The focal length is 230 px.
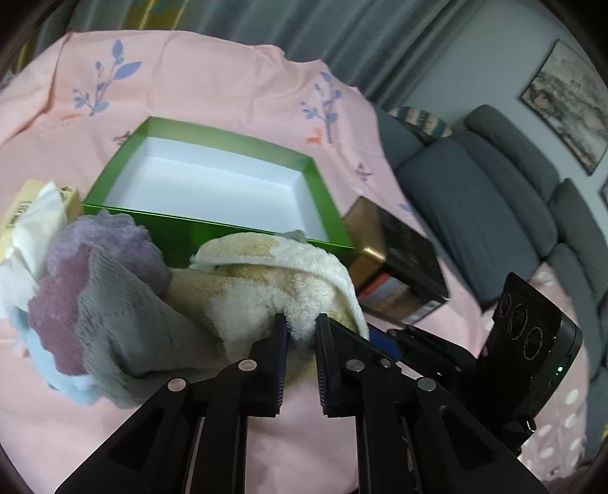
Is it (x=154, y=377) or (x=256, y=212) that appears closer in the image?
(x=154, y=377)

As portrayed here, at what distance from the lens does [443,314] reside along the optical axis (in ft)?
1.259

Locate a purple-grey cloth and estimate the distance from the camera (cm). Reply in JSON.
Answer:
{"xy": [106, 303], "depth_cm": 6.9}

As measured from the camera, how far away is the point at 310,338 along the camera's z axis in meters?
0.114

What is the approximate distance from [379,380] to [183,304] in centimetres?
11.9

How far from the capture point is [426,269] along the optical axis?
0.258 meters

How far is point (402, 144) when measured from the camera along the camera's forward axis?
2.778 ft

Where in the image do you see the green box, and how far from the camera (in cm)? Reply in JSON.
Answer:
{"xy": [212, 228], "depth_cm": 17.8}

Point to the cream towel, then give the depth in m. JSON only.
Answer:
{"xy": [265, 281], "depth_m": 0.122}

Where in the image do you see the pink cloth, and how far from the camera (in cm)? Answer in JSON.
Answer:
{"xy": [228, 86], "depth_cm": 41.1}

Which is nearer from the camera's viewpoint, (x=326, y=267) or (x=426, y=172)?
(x=326, y=267)

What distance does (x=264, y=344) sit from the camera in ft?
0.311

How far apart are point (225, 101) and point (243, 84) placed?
0.064 m

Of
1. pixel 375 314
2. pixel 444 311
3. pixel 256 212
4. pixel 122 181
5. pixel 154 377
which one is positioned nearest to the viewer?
pixel 154 377

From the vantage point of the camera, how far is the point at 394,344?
141 mm

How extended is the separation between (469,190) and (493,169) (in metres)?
0.201

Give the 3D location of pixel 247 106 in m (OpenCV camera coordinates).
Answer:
(-0.128, -0.364, 0.461)

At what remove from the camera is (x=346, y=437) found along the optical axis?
17.6 cm

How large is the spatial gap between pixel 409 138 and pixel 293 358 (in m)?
1.072

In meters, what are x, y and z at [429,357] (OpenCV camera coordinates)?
(0.092, 0.070, 0.141)

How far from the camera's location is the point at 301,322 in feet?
0.374
